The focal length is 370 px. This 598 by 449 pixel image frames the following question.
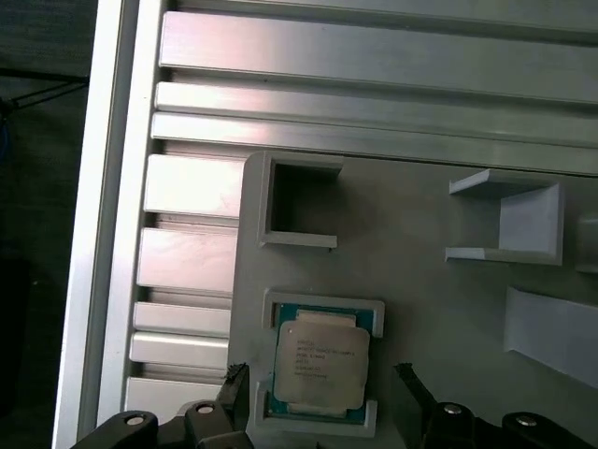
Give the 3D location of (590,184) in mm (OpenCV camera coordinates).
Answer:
(154, -23, 193)

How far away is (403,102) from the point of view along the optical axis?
0.20 m

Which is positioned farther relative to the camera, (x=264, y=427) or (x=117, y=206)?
(x=117, y=206)

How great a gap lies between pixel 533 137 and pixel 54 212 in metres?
1.17

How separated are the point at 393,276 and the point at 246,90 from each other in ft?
0.42

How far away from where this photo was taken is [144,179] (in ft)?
0.66

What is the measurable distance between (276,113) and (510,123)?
0.419ft

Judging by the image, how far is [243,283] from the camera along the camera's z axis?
190mm

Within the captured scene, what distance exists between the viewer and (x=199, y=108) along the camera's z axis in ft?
0.66

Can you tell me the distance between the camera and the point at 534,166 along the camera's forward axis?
0.651 ft

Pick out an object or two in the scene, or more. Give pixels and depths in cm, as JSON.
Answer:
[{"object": "grey fixture", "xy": [420, 310], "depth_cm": 19.0}, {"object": "slatted aluminium worktop", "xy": [374, 55], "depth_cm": 20.1}, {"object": "cpu", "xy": [319, 362], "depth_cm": 17.3}]

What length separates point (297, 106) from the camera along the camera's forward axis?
201mm

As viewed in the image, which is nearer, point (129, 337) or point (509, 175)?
point (509, 175)

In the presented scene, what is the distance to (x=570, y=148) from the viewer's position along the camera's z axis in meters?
0.20

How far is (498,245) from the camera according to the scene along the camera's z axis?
191 mm

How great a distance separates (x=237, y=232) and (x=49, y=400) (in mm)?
1155

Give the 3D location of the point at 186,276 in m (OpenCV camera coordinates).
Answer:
(-0.059, 0.026, 0.197)
